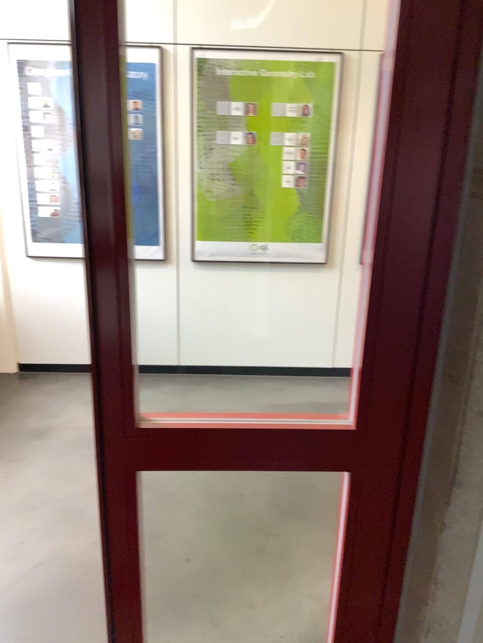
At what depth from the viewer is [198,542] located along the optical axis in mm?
2236

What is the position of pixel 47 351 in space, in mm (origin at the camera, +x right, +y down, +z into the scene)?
(-1351, 261, 3771)

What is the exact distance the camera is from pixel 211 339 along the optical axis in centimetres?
378

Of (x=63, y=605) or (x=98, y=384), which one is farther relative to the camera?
(x=63, y=605)

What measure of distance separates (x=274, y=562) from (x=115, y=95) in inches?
75.1

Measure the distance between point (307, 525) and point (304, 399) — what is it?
136 cm

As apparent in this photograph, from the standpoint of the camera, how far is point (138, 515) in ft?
7.49

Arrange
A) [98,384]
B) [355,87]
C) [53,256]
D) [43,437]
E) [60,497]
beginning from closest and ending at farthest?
1. [98,384]
2. [60,497]
3. [43,437]
4. [355,87]
5. [53,256]

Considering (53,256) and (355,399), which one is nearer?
(355,399)

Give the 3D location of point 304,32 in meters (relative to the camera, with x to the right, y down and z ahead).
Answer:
(0.38, -1.69, 3.22)

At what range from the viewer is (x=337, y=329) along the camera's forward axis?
382cm

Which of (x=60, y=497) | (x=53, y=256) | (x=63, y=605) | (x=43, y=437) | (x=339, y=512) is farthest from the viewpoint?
(x=53, y=256)

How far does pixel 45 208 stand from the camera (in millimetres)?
3465

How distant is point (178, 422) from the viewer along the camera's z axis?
1.00m

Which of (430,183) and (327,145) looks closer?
(430,183)

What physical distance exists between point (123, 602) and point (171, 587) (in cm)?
101

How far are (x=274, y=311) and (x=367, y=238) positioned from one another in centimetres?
288

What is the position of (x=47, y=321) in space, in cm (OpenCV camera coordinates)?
(-133, 5, 371)

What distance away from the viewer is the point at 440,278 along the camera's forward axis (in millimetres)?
908

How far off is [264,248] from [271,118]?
0.82 meters

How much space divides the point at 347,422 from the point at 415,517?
0.25m

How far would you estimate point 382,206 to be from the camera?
34.3 inches

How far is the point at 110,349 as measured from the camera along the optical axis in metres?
0.93
